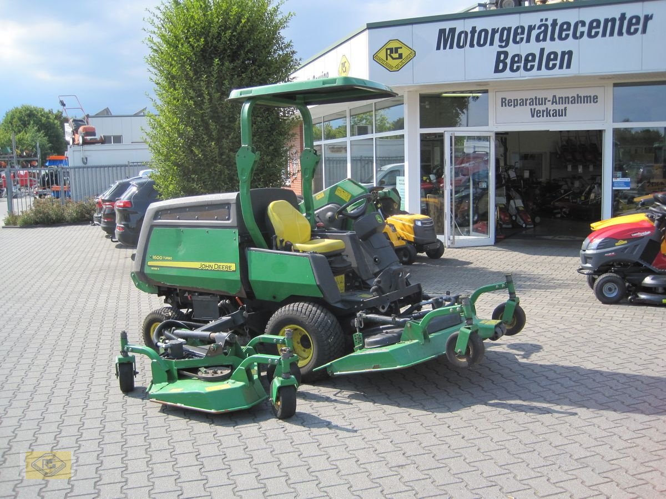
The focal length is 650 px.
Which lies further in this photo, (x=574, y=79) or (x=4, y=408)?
(x=574, y=79)

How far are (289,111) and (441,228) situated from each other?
14.8 feet

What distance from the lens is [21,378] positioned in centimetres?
609

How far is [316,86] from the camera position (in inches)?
216

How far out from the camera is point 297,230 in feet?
19.8

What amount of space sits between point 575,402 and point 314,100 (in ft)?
12.2

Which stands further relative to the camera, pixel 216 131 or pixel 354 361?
pixel 216 131

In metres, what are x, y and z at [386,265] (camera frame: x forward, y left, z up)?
(6.56, -0.54, -0.16)

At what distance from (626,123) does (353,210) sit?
7.93m

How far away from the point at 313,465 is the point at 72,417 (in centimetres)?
215

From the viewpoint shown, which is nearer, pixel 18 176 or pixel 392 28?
pixel 392 28

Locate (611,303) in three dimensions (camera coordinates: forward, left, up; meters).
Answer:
(8.20, -3.53, -0.68)

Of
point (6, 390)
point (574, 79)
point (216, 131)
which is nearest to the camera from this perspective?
point (6, 390)

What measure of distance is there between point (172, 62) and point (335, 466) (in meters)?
7.45

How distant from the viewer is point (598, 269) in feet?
27.2

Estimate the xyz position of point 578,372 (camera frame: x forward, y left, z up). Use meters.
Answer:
(5.66, -2.15, -1.08)

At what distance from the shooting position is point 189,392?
194 inches

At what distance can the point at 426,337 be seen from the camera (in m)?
5.02

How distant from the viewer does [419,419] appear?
15.8 feet

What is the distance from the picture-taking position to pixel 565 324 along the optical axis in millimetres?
7348

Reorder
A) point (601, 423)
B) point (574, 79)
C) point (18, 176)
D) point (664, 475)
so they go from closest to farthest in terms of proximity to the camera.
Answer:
point (664, 475), point (601, 423), point (574, 79), point (18, 176)

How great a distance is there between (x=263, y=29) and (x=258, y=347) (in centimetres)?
595

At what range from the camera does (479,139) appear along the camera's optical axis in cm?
1313
